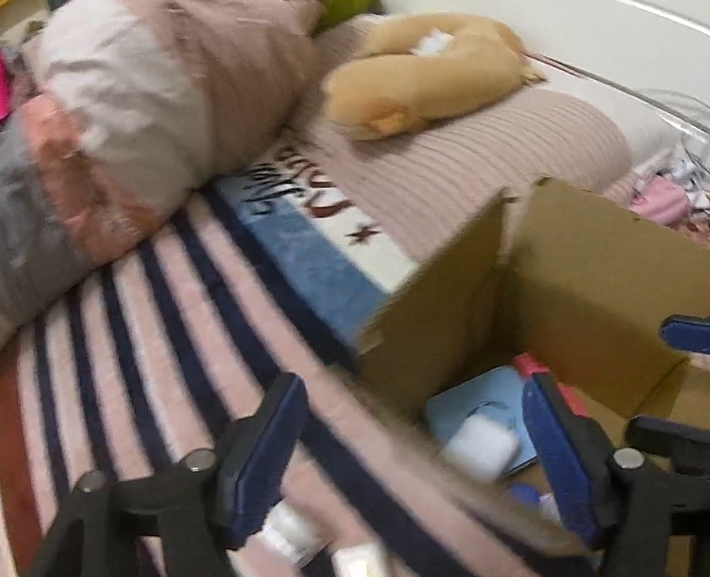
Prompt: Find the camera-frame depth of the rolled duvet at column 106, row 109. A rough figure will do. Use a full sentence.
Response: The camera is separated from the rolled duvet at column 106, row 109 by 39 centimeters.

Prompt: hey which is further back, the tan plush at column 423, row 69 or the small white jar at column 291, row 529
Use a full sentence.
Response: Comparing the tan plush at column 423, row 69 with the small white jar at column 291, row 529, the object at greater depth is the tan plush.

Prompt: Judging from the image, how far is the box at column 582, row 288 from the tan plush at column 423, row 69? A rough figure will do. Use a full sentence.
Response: The actual distance between the box at column 582, row 288 and the tan plush at column 423, row 69 is close to 35 centimeters.

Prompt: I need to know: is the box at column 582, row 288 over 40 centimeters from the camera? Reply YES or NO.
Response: NO

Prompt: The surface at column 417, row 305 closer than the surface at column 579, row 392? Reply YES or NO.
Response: YES

